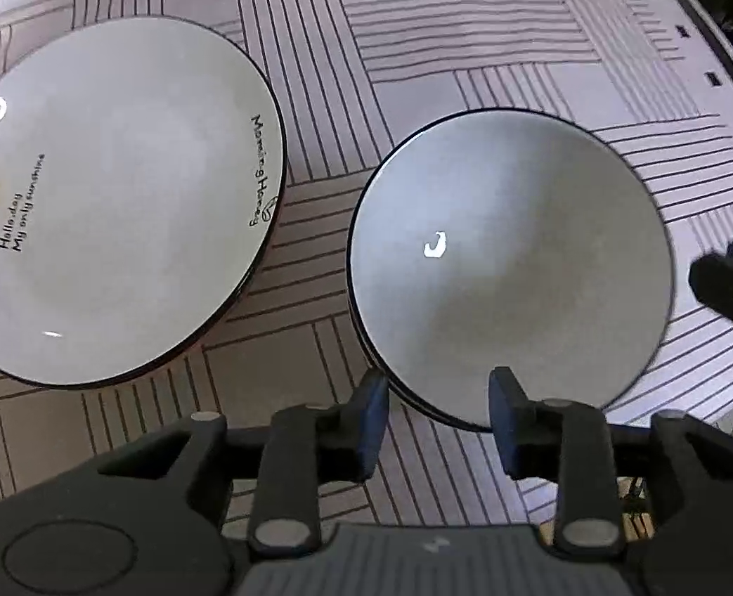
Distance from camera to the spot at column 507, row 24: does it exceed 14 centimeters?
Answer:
yes
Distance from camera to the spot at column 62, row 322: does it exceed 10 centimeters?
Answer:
yes
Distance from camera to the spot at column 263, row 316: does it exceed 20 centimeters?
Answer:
yes
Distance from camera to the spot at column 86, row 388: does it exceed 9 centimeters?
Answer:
yes
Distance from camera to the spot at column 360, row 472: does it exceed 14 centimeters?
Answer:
no
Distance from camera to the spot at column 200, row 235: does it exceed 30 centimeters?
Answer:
no
